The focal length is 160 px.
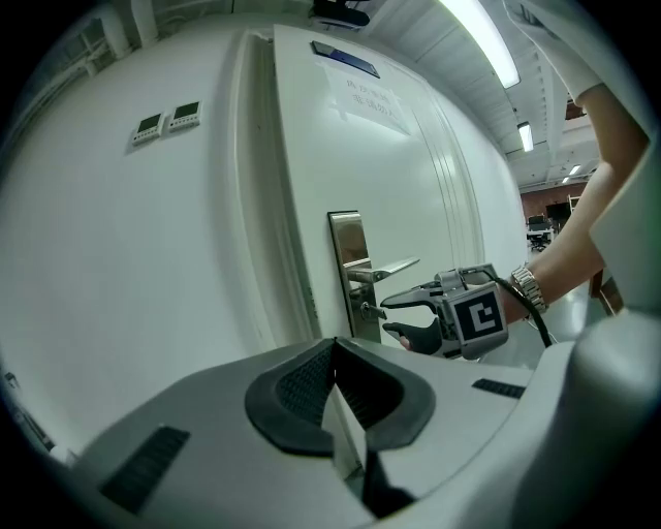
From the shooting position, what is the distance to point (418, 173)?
428 millimetres

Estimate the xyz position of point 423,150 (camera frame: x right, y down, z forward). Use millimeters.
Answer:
(344, -421, 461)

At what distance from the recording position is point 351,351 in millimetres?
83

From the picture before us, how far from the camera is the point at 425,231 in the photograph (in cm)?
42.6

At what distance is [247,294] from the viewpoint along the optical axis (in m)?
0.276

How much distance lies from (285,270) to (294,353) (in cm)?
23.2

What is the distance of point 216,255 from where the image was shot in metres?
0.263

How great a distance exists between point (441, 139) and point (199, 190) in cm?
99.7

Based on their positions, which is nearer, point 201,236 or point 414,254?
point 201,236

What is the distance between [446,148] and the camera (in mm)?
584

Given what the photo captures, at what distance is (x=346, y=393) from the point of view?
8.7cm

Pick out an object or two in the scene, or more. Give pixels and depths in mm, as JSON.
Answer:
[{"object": "steel lock plate", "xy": [349, 272], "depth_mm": 287}, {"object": "lever handle", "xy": [390, 272], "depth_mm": 259}, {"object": "white door", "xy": [413, 175], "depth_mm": 413}]

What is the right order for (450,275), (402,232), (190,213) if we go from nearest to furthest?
(450,275)
(190,213)
(402,232)

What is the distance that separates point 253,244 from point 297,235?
0.295ft

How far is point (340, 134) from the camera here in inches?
11.71

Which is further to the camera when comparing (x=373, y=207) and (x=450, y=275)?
(x=373, y=207)

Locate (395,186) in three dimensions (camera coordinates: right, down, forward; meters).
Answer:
(0.164, -0.199, 0.370)

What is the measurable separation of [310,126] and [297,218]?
0.212 metres
